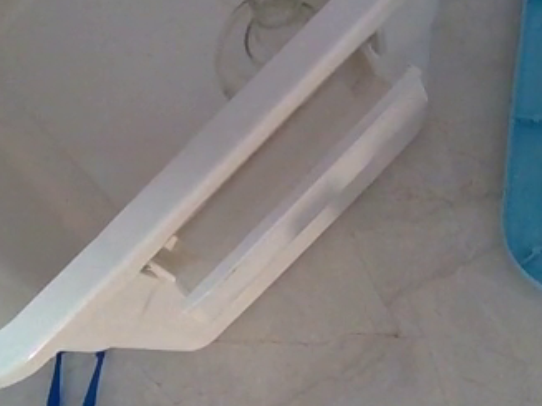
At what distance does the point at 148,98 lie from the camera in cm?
40.3

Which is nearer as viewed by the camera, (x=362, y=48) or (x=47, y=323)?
(x=47, y=323)

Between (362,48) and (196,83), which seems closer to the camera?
(362,48)

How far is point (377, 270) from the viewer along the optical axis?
333 mm

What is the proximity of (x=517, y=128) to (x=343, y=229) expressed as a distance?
4.04 inches

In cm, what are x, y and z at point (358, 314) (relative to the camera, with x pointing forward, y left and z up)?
(32.9, -4.5, -5.7)

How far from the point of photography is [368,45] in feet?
0.669

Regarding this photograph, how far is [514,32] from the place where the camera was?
0.355 meters

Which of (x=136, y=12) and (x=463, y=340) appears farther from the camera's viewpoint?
(x=136, y=12)

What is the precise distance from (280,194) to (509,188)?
0.181 m

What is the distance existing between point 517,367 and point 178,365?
174 millimetres

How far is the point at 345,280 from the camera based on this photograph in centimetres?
33.6

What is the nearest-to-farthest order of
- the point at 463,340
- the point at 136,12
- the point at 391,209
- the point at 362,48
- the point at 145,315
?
the point at 362,48 < the point at 145,315 < the point at 463,340 < the point at 391,209 < the point at 136,12

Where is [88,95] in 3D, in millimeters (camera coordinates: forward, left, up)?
(417, 114, 67)

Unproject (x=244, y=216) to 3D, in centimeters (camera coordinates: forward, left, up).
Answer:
(18.7, 0.7, -0.4)

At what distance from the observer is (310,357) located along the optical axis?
32.9 centimetres

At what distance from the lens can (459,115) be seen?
0.348m

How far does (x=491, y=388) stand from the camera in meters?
0.300

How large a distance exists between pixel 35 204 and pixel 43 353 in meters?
0.223

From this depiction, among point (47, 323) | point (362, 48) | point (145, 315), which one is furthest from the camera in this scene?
point (145, 315)

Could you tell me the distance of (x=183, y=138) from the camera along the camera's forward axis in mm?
387

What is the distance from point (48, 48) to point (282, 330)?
0.813ft

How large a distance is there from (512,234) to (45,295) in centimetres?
22.6
